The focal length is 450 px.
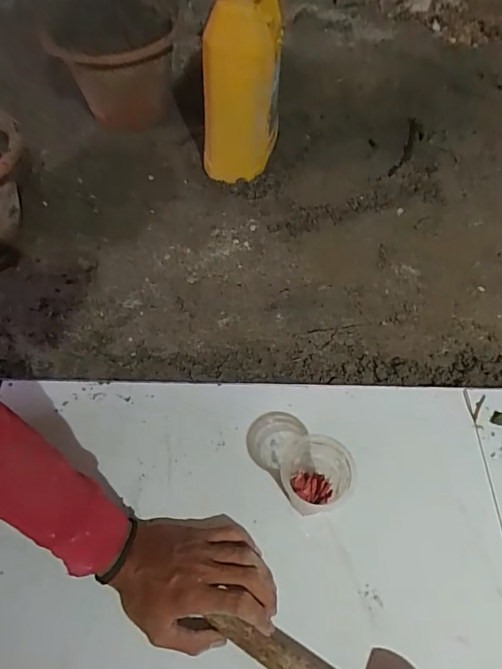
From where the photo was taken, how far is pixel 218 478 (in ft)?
1.711

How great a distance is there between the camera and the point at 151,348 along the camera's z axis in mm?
646

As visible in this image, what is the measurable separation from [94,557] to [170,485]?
0.407ft

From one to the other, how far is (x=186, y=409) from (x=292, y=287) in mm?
259

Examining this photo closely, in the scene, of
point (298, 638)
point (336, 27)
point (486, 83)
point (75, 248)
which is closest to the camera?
point (298, 638)

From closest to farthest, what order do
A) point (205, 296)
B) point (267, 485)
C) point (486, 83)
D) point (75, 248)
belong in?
point (267, 485) < point (205, 296) < point (75, 248) < point (486, 83)

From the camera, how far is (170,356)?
2.084 ft

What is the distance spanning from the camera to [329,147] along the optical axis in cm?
90.2

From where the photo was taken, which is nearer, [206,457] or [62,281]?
[206,457]

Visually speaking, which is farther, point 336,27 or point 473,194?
point 336,27

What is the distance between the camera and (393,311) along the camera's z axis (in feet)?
2.250

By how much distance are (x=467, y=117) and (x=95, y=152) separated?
810 millimetres

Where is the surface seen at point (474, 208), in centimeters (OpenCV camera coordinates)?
(39.4, -22.2, 79.8)

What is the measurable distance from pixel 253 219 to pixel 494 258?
410mm

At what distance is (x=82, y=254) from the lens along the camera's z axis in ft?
2.519

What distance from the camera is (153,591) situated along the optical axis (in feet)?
1.373

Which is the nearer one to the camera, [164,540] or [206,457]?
[164,540]

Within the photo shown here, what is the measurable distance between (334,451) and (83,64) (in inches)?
31.16

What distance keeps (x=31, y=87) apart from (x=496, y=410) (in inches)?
45.99

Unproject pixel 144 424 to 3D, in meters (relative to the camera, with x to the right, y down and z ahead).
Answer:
(-0.130, 0.111, 0.556)

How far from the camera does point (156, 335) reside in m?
0.659

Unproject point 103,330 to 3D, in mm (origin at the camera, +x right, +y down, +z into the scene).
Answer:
(-218, -6, 672)

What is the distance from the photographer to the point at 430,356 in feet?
2.128
